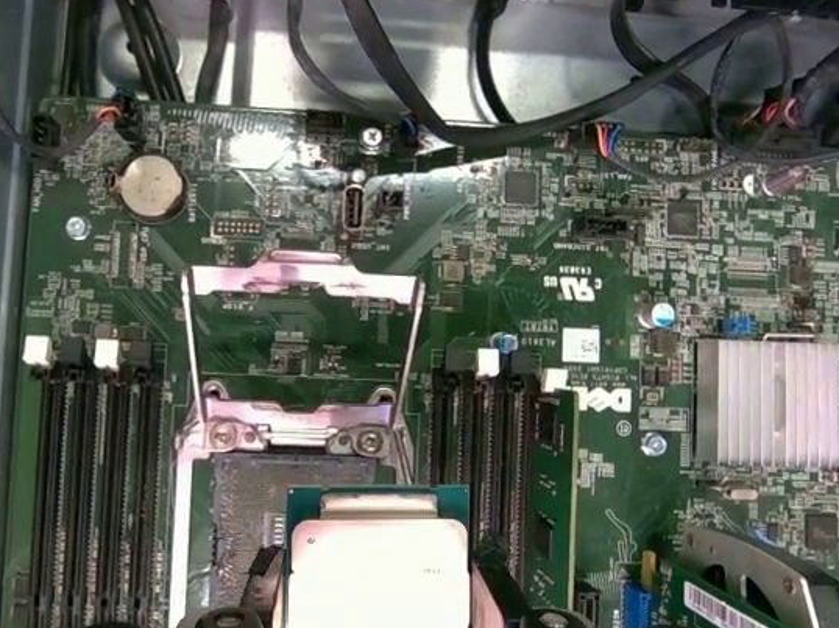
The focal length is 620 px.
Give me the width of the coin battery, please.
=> The estimated width of the coin battery is 2.4 centimetres.
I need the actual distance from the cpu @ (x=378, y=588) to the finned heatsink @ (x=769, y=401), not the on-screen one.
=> The distance of the cpu from the finned heatsink is about 14.9 centimetres.
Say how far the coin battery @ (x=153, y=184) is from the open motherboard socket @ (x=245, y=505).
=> The straight-line distance between the coin battery and the open motherboard socket is 10.7 centimetres.
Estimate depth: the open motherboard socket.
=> The open motherboard socket has a depth from the camera of 19.7 centimetres.
